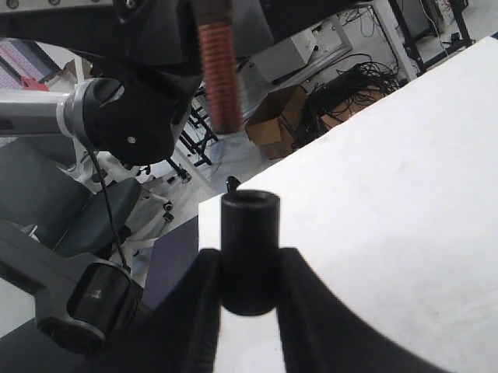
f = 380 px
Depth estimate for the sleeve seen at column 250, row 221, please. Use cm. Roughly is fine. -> 10 cm.
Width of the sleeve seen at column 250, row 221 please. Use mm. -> 16 mm.
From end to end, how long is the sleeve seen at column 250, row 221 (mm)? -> 36 mm.
